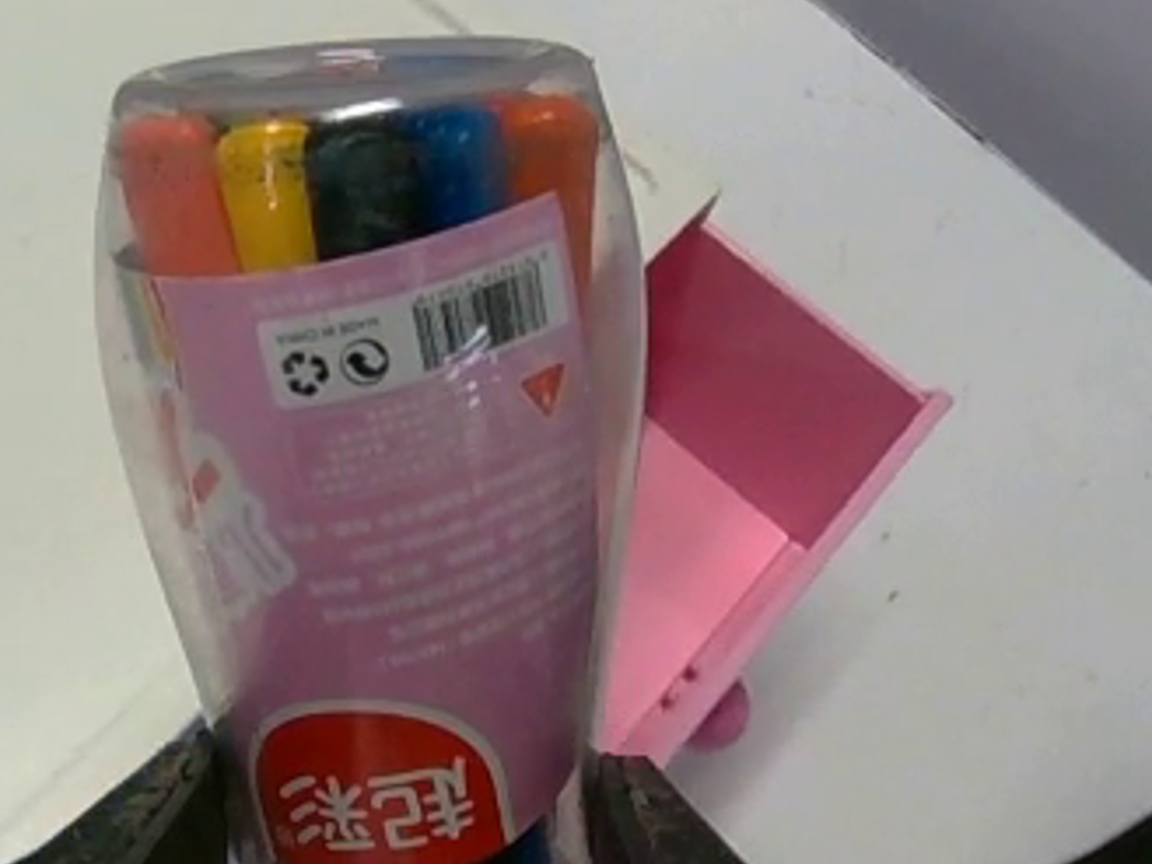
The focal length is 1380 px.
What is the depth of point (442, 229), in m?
0.110
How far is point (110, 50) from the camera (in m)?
0.278
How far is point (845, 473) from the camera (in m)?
0.323
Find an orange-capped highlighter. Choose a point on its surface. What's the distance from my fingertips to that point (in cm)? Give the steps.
Where the fingertips would meet: pixel (410, 784), depth ~ 14.9 cm
Orange-capped highlighter: pixel (173, 180), depth ~ 11.0 cm
Ahead = object depth - fingertip depth = 11.0 - 14.9 = -3.9 cm
Right of the fingertips ~ -1.8 cm
Down from the fingertips ~ -5.3 cm
Distance = sqrt(ahead**2 + right**2 + down**2) = sqrt((-3.9)**2 + (-1.8)**2 + (-5.3)**2) = 6.8 cm
